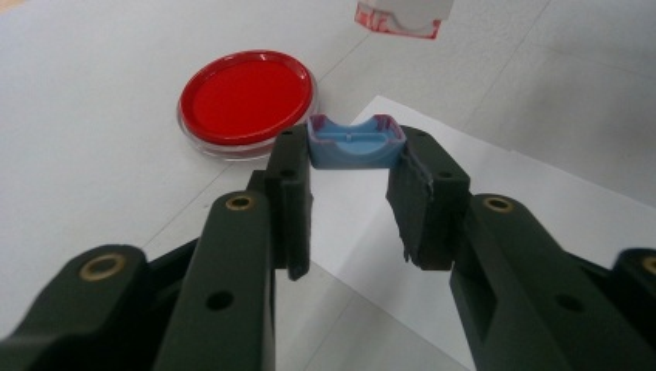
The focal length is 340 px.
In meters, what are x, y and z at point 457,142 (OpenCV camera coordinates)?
(0.068, -0.023, 0.178)

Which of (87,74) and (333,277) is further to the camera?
(87,74)

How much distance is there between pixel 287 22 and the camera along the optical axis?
255mm

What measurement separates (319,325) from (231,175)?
3.48 inches

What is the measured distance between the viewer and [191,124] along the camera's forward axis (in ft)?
0.581

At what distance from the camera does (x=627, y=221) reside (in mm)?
146

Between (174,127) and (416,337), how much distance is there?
17.1 cm

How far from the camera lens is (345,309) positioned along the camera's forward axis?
134mm

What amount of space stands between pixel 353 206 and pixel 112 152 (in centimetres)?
14.2

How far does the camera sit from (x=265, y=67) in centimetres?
20.5

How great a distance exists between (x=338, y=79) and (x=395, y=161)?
0.463 feet

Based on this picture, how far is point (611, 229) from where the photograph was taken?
0.475ft

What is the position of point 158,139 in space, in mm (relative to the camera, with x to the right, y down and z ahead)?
(-98, -27, 194)

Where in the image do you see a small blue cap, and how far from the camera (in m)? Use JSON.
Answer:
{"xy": [356, 142], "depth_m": 0.081}

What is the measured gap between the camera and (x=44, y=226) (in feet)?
0.543

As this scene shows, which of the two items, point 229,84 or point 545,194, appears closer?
point 545,194

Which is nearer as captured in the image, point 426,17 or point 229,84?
point 426,17

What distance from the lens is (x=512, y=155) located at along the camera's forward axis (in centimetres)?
17.1
